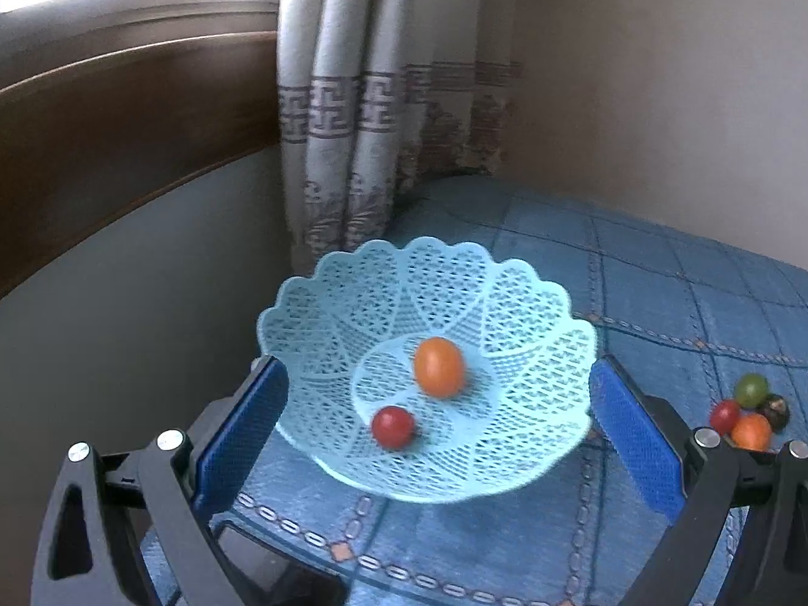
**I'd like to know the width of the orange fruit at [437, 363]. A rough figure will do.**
33 millimeters

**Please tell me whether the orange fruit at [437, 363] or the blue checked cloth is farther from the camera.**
the orange fruit

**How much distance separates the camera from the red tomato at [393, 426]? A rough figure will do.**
204 millimeters

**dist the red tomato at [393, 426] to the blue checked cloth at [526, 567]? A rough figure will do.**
116 millimeters

